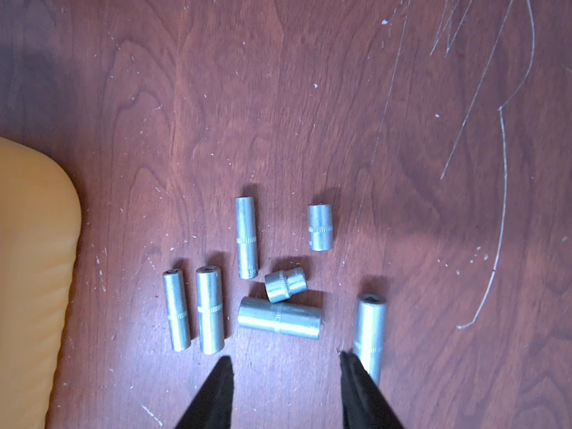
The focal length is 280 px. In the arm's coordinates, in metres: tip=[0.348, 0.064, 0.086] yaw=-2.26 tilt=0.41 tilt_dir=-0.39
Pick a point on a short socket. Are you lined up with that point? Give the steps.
Short socket: pixel (286, 284)
Spot straight below the gripper: (310, 294)
Gap right in the picture ≈ -0.013 m
Gap up in the picture ≈ 0.010 m
Picture right, in the arm's axes = (cos(yaw), sin(yaw)) = (cos(-2.26), sin(-2.26)) = (-0.636, -0.772)
Picture up, in the arm's axes = (-sin(yaw), cos(yaw)) = (0.772, -0.636)
Move = gap right · picture right + gap up · picture up = -0.013 · (-0.636, -0.772) + 0.010 · (0.772, -0.636) = (0.016, 0.004) m
Target = tip + move = (0.348, 0.064) + (0.016, 0.004) = (0.364, 0.068) m
Length of the move = √(0.016² + 0.004²) = 0.016 m
Lined up (within 0.02 m)? 0.016 < 0.02, so yes
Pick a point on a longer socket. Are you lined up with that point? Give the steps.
Longer socket: pixel (244, 204)
Spot straight below the gripper: (310, 294)
Gap right in the picture ≈ -0.038 m
Gap up in the picture ≈ 0.051 m
Picture right, in the arm's axes = (cos(yaw), sin(yaw)) = (cos(-2.26), sin(-2.26)) = (-0.636, -0.772)
Picture up, in the arm's axes = (-sin(yaw), cos(yaw)) = (0.772, -0.636)
Move = gap right · picture right + gap up · picture up = -0.038 · (-0.636, -0.772) + 0.051 · (0.772, -0.636) = (0.064, -0.003) m
Target = tip + move = (0.348, 0.064) + (0.064, -0.003) = (0.412, 0.061) m
Length of the move = √(0.064² + (-0.003)²) = 0.064 m
Lined up (within 0.02 m)? 0.064 ≥ 0.02, so no
